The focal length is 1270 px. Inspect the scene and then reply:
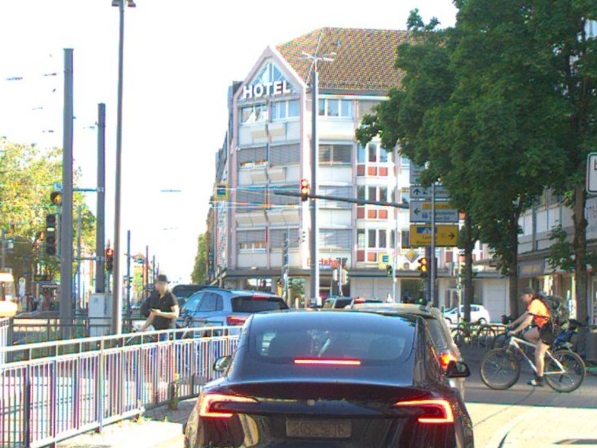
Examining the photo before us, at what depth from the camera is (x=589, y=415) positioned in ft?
55.2

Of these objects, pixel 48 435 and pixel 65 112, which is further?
pixel 65 112

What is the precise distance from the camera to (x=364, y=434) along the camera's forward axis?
24.2ft

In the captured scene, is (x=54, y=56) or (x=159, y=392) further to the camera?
(x=54, y=56)

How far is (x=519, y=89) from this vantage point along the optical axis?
29.9m

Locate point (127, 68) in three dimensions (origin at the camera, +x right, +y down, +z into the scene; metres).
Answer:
(-1.92, -1.65, 14.27)

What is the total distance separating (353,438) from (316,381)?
378 mm

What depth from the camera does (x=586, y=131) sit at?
31.1 metres

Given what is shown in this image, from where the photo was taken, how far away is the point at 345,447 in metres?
7.35

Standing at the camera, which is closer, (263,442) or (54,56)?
(263,442)

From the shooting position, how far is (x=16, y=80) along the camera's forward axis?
2714cm

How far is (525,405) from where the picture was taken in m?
18.1

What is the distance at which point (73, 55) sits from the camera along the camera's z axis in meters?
27.3

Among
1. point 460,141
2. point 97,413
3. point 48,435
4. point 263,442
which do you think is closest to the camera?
point 263,442

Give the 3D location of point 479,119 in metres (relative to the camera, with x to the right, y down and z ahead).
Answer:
(4.20, -2.30, 29.84)

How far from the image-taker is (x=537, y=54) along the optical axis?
2913 centimetres

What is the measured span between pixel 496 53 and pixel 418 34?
14.0 metres

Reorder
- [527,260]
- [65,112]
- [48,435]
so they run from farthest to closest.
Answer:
[527,260] > [65,112] > [48,435]

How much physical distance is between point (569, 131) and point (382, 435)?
2460cm

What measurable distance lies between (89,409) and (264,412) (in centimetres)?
515

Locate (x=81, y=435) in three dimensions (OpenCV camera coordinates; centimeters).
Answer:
(-212, 197, 1228)

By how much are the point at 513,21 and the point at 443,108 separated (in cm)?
336

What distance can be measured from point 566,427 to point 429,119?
69.3ft
